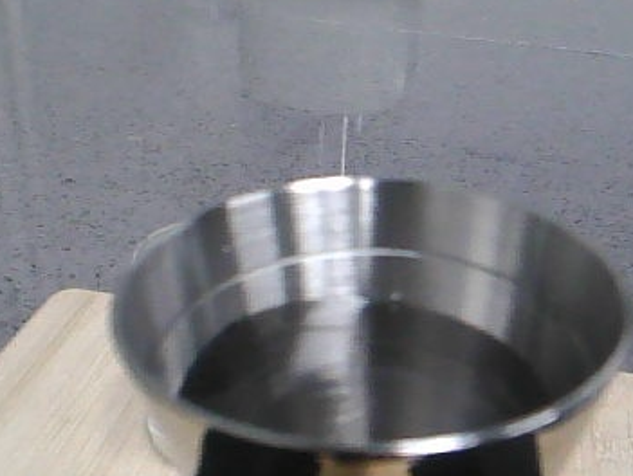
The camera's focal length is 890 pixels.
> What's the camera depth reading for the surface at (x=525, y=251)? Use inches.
3.7 inches
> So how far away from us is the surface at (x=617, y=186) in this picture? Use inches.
19.5 inches
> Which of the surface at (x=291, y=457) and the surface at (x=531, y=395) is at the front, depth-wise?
the surface at (x=291, y=457)
